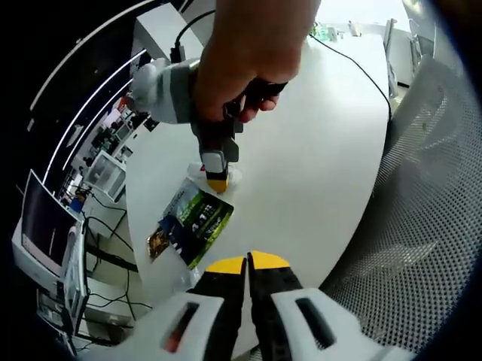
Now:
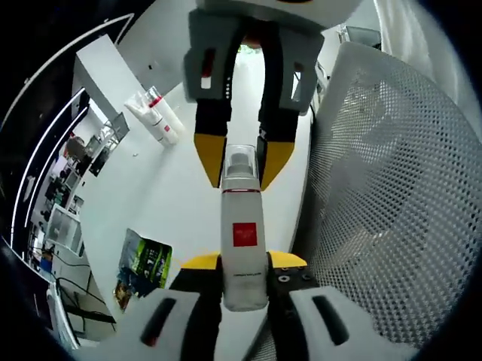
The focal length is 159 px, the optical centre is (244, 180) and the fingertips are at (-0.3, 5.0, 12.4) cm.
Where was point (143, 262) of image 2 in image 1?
[194, 216]
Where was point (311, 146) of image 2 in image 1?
[385, 144]
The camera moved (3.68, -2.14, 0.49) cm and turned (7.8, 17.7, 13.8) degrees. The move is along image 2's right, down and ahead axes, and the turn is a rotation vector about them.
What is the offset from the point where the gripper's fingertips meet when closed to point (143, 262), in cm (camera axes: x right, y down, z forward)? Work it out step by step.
Same point in image 1: (194, 216)
Lens distortion: too large to triangulate
Depth: about 20.6 cm
Right of the camera: about -17.3 cm
Down from the camera: about 14.1 cm
Offset = (right, down, depth) - fingertips = (-17.3, 14.1, 20.6) - (-0.3, 5.0, 12.4) = (-17.0, 9.1, 8.2) cm
Would the fingertips close on that exact spot? no
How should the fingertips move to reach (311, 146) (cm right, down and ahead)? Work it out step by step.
Same point in image 1: (385, 144)
Lens distortion: too large to triangulate
Depth: about 23.0 cm
Right of the camera: about 10.6 cm
Down from the camera: about -5.4 cm
Offset = (right, down, depth) - fingertips = (10.6, -5.4, 23.0) - (-0.3, 5.0, 12.4) = (10.9, -10.4, 10.6) cm
Would the fingertips close on that exact spot? no
